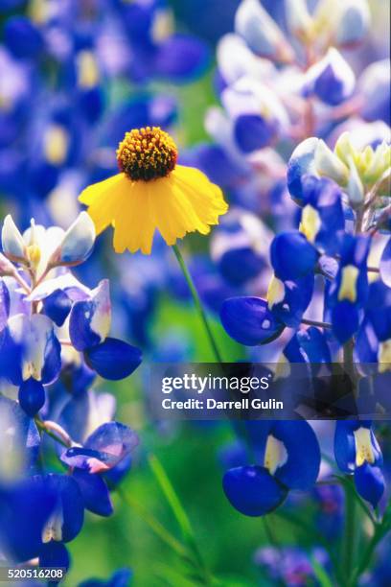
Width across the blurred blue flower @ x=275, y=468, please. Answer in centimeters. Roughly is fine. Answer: about 1 centimeter
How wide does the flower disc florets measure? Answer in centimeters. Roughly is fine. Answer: about 1 centimeter
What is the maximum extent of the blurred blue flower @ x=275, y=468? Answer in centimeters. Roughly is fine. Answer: about 2 centimeters
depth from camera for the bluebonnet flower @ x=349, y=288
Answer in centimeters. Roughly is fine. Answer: about 24 centimeters
